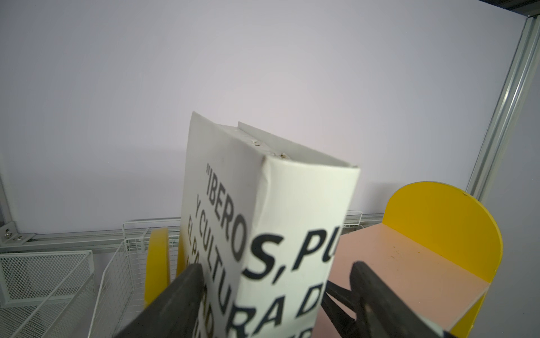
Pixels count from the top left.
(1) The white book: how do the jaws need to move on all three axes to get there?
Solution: 1 mm left; 57 mm up; 17 mm back
